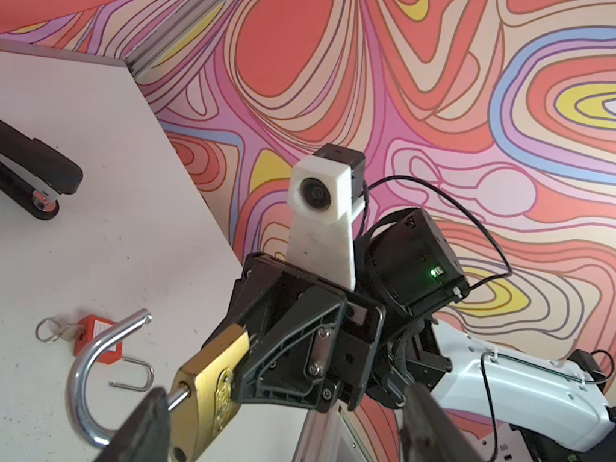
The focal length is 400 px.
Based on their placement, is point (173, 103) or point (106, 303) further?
point (173, 103)

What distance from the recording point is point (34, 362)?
1.306 ft

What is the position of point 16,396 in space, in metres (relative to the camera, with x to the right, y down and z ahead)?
(-0.268, 0.139, 0.374)

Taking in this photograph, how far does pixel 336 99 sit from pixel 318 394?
0.588 meters

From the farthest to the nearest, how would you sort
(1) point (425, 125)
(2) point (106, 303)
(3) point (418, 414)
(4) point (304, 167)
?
(1) point (425, 125) > (2) point (106, 303) > (4) point (304, 167) > (3) point (418, 414)

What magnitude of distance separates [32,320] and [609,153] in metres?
0.835

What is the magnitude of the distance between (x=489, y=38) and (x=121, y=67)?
674 millimetres

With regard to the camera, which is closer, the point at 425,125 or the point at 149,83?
the point at 425,125

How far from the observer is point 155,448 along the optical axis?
0.089 metres

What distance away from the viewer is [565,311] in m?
0.757

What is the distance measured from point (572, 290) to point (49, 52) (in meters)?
0.952

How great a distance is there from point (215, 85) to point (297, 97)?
178mm

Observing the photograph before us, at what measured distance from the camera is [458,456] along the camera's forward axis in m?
0.075

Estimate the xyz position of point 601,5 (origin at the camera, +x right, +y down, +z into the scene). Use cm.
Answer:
(45.4, -33.0, 61.8)

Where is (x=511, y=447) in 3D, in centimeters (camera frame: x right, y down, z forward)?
(22.0, 21.7, 48.5)

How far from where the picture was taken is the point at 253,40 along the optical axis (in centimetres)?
75.2

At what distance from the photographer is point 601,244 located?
0.713 m

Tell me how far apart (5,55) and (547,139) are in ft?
2.748

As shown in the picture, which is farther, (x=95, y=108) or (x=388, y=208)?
(x=388, y=208)

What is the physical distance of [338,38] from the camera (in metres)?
0.717

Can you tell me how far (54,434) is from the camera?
0.391 metres

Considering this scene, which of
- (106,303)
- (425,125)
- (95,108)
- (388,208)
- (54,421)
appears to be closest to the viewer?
(54,421)

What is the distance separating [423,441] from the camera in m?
0.082
